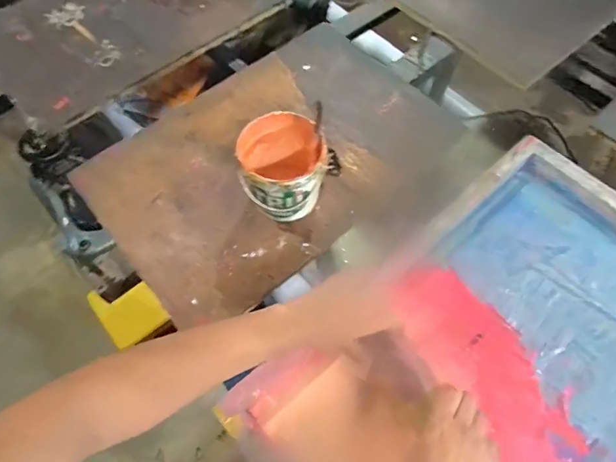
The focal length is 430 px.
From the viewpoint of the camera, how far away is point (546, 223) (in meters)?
0.69

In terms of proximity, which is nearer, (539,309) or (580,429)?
(580,429)

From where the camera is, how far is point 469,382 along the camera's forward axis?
0.58 metres

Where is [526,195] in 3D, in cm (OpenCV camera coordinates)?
(35.9, -5.8, 71.5)

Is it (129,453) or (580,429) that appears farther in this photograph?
(129,453)

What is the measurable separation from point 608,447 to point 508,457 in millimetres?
126

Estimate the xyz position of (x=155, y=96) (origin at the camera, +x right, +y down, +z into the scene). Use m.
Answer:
(-0.607, -0.536, 1.711)

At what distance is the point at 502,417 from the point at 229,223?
0.48 m

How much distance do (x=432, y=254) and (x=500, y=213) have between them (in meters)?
0.14

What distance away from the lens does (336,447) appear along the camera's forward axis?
0.55 m

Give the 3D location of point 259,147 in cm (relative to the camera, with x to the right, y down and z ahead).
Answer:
(-7.6, -13.0, 66.8)

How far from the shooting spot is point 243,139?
633 millimetres

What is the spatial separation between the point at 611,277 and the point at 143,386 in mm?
655

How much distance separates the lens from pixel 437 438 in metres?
0.43

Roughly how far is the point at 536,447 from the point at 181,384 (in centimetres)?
45.4

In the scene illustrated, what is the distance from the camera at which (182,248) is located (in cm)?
69.7

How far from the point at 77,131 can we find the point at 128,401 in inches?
58.09

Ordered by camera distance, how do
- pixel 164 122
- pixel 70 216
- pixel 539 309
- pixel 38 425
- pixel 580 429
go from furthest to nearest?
pixel 70 216 > pixel 164 122 > pixel 539 309 > pixel 580 429 > pixel 38 425

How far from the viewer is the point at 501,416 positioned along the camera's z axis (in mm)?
564

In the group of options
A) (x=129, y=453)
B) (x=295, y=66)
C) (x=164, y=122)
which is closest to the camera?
(x=164, y=122)

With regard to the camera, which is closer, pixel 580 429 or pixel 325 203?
pixel 580 429

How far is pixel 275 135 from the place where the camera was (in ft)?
2.19

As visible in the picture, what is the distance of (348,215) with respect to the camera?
0.71 m
